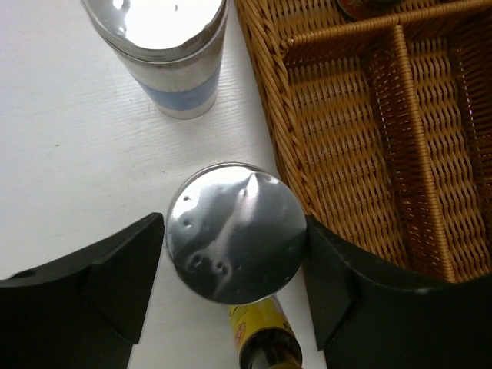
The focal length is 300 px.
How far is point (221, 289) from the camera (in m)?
0.122
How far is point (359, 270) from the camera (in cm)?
7.9
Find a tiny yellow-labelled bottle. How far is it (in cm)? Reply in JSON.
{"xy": [261, 334], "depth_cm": 17.0}
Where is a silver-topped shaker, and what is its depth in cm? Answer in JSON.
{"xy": [236, 232], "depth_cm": 12.0}
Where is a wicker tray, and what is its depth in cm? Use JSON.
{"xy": [277, 115], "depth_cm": 20.8}
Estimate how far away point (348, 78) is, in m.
0.270
